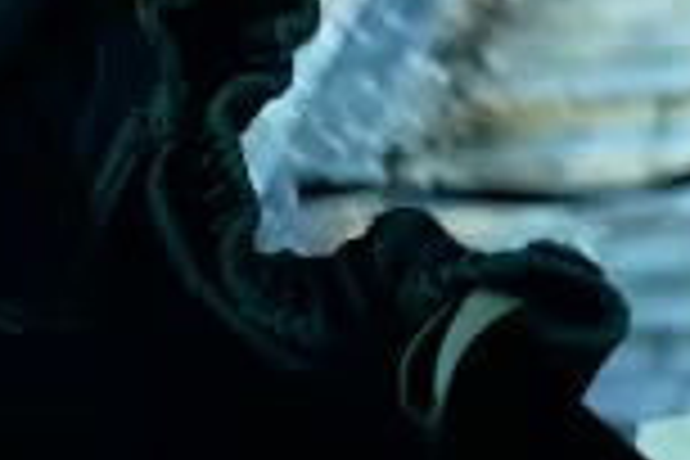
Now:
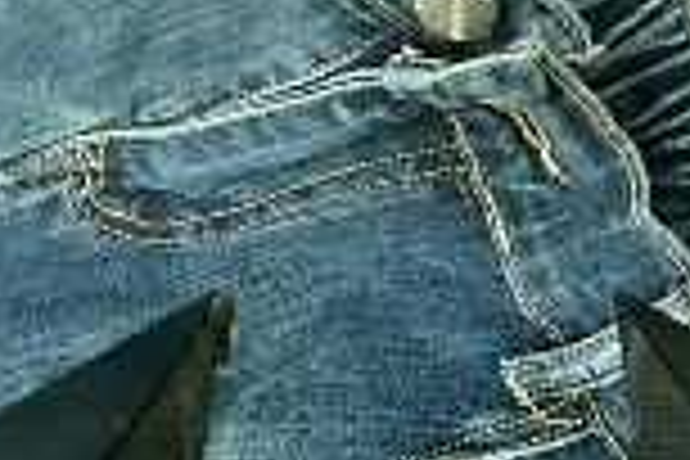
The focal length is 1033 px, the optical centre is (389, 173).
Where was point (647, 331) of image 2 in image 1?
on the gripper
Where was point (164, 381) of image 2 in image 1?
on the gripper
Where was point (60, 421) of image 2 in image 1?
on the gripper
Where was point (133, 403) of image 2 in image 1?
on the gripper
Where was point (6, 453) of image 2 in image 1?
on the gripper
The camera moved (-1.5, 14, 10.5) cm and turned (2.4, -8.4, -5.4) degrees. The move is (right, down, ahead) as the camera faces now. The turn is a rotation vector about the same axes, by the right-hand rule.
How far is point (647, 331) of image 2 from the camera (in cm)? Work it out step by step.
In image 1: it moves with the camera, so can't triangulate
Depth by eye: about 14.7 cm
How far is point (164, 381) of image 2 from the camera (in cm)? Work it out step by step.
In image 1: it moves with the camera, so can't triangulate
Depth by eye: about 13.2 cm
